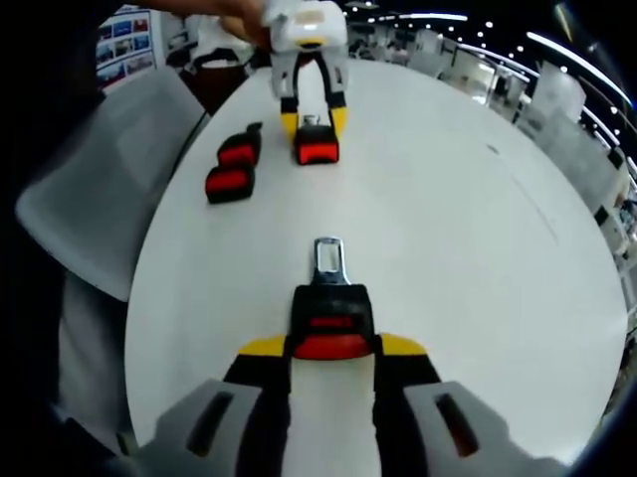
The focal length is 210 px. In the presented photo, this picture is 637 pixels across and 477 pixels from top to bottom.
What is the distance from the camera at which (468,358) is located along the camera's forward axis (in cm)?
11.5

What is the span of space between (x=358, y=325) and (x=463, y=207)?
0.191 metres

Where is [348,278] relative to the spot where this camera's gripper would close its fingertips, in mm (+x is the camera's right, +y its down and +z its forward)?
(14, -35, 30)

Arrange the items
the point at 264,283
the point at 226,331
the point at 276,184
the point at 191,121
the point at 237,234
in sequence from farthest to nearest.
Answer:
the point at 191,121 → the point at 276,184 → the point at 237,234 → the point at 264,283 → the point at 226,331

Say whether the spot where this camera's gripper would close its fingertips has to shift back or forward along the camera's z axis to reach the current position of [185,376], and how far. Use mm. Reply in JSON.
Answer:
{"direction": "back", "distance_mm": 19}

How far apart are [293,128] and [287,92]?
48 mm

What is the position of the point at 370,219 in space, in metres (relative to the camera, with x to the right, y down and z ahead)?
(0.042, -0.023, 0.190)

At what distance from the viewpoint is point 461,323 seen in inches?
5.18

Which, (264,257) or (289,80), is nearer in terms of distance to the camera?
(264,257)

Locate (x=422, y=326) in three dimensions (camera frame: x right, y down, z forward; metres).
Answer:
(0.071, 0.060, 0.133)

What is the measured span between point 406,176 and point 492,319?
0.600ft

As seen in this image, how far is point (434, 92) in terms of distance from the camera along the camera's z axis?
585 millimetres

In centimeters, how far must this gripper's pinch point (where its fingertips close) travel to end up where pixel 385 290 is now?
5.5

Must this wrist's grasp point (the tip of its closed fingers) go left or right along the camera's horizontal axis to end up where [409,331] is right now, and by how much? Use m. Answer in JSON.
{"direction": "right", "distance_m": 0.056}

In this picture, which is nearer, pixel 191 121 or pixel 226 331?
pixel 226 331

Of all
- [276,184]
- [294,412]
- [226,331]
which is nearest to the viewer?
[294,412]

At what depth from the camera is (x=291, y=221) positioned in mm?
188

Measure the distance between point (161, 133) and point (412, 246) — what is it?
40.2 cm

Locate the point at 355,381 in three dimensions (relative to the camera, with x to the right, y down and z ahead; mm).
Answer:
(20, 88, 114)

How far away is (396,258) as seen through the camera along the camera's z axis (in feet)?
0.544

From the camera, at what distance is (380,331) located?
0.133m

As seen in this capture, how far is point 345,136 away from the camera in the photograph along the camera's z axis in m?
0.284

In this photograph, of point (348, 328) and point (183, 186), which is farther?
point (183, 186)

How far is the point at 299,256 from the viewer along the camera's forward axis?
0.167 meters

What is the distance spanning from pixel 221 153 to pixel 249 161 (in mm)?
37

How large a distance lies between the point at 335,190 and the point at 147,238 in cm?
22.3

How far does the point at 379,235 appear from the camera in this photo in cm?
18.0
